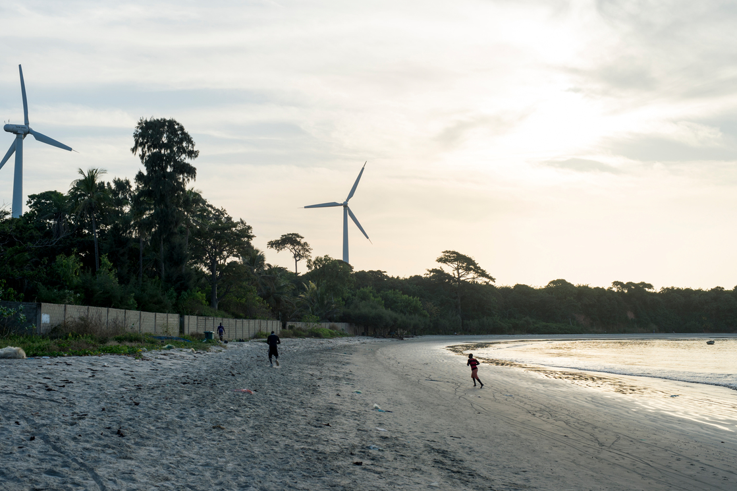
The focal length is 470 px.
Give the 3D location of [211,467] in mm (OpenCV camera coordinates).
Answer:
(-2349, 3329, 7095)

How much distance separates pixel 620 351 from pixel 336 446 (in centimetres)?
5553

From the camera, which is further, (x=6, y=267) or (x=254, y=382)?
(x=6, y=267)

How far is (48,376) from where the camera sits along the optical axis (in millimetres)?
11799

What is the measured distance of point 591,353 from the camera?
51916 millimetres

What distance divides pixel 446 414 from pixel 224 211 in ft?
196

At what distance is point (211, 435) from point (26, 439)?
2841 mm

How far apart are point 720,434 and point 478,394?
25.8 feet

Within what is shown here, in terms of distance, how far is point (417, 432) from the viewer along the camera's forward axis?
429 inches

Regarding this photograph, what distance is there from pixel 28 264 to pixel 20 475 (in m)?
37.5

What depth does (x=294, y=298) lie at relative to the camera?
76.9 m

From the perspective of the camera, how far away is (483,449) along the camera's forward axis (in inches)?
381

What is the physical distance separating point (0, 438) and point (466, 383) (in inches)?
706

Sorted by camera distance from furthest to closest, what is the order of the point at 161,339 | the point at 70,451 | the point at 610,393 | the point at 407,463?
the point at 161,339
the point at 610,393
the point at 407,463
the point at 70,451

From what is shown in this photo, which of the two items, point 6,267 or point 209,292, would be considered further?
point 209,292

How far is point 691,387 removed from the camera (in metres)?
22.0

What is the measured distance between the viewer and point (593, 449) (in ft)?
33.2

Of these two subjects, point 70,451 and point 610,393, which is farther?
point 610,393

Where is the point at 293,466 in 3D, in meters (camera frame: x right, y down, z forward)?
(-1.20, 3.54, 7.59)

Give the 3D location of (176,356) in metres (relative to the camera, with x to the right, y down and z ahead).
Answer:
(-9.12, 5.25, 22.44)

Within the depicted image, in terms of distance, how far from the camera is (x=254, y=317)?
6202 centimetres

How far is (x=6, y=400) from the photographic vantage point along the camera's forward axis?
8787mm

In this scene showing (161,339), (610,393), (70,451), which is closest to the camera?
(70,451)
